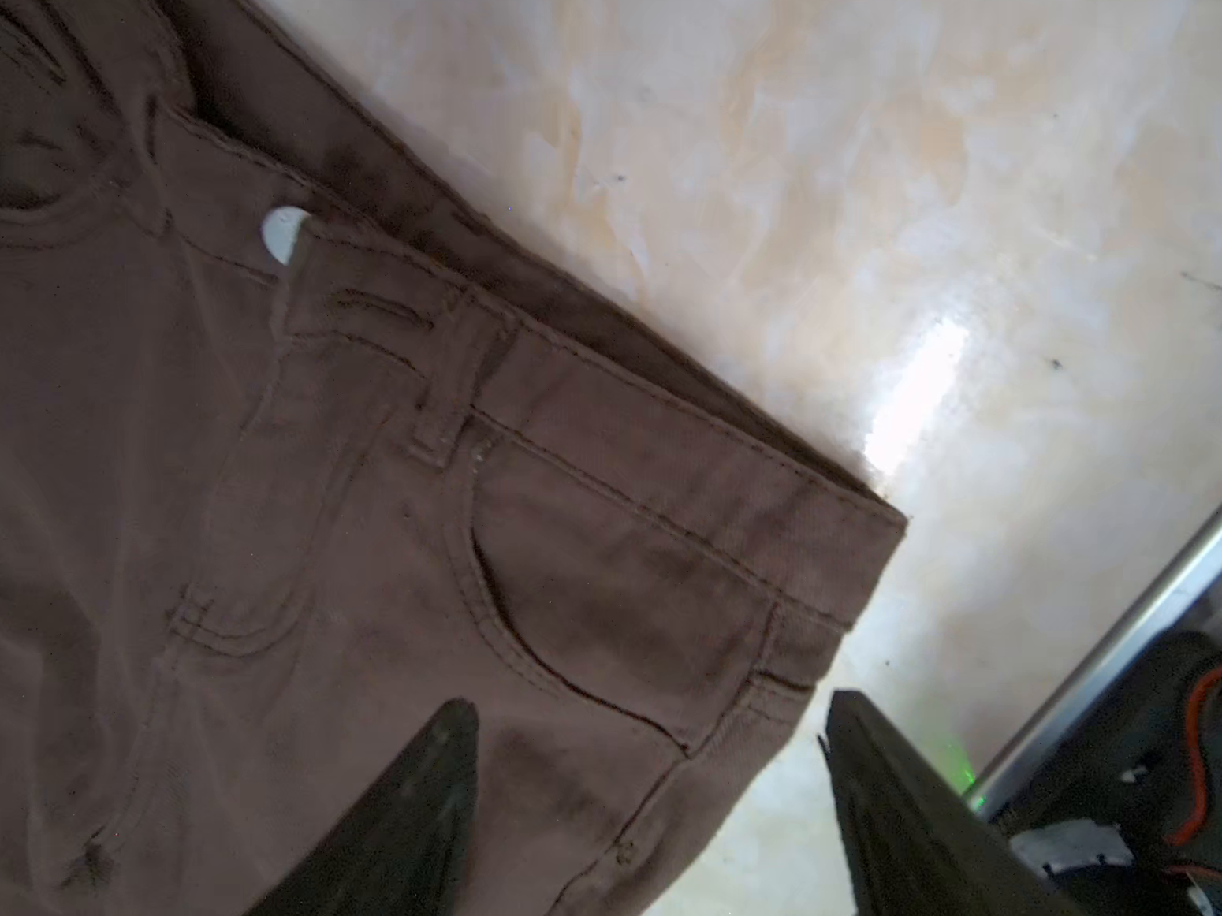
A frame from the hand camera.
1. To place a cup beside the pocket at [609, 608] on the side away from the waistband at [803, 538], should it go right or left of the pocket at [609, 608] in the image?
left
2. If you cut the photo vertically between the pocket at [609, 608] and the pale metal button at [283, 220], would the pale metal button at [283, 220] be on the right-hand piece?
no
